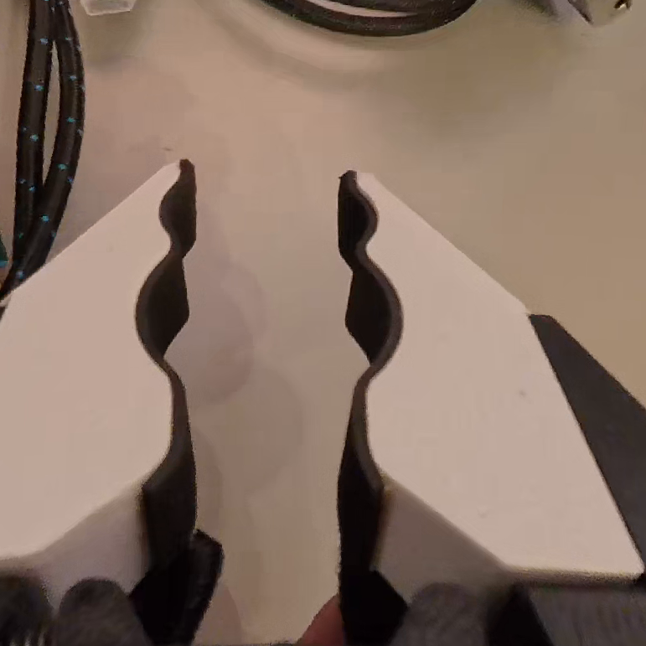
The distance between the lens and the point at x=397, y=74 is 23.7 centimetres.
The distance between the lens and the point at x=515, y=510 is 7.3 centimetres.
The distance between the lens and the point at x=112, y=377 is 8.2 centimetres.
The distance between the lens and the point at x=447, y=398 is 8.4 centimetres.
